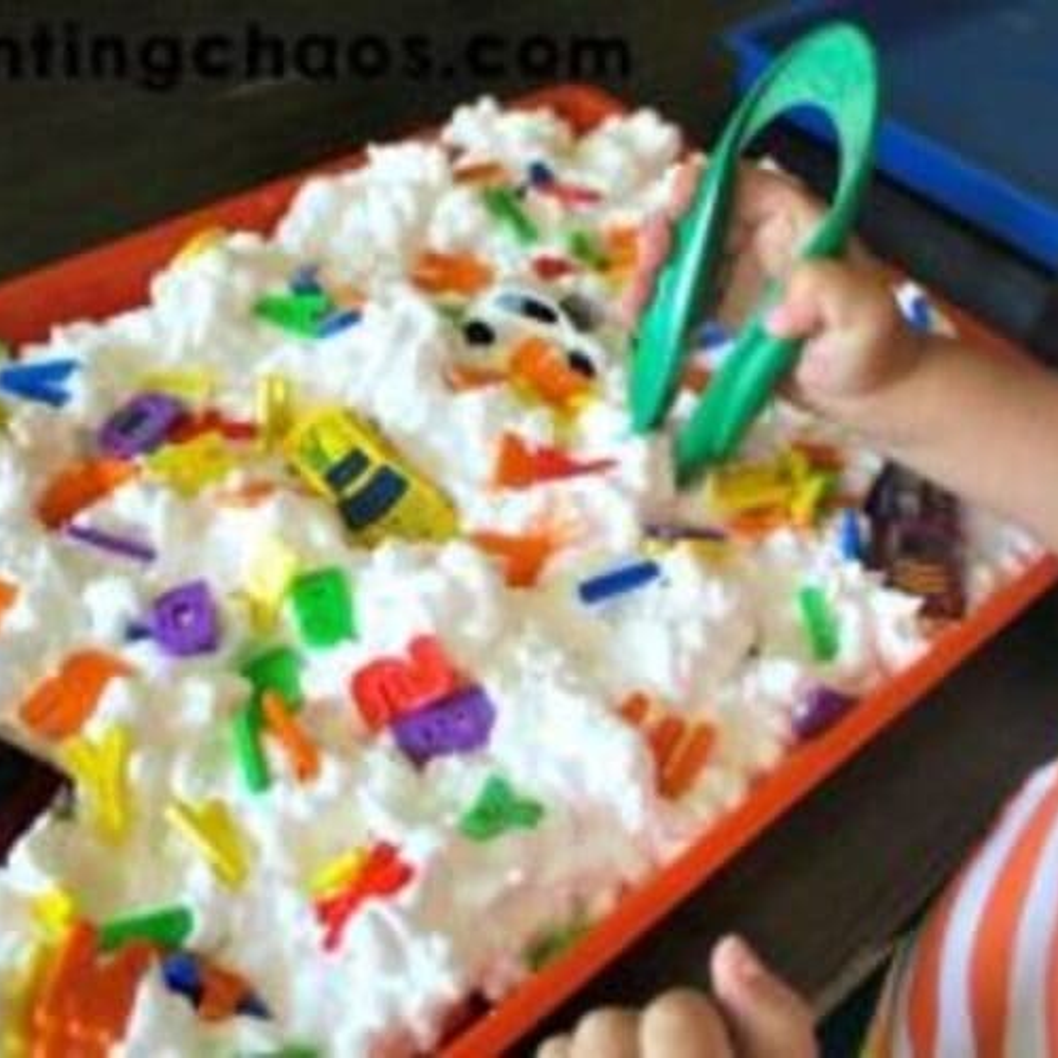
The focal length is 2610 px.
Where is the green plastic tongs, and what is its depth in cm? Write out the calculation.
Position in the image: (699, 244)
Endpoints: (678, 472), (843, 24)
Size in pixels = √((843 − 678)² + (472 − 24)²) = 477 px
True size ≈ 14.6 cm
Distance = focal length × true size ÷ size in pixels = 2610 × 14.6 ÷ 477 = 79.9 cm
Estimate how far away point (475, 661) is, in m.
0.78
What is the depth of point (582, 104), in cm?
100.3
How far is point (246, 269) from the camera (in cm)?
87.8
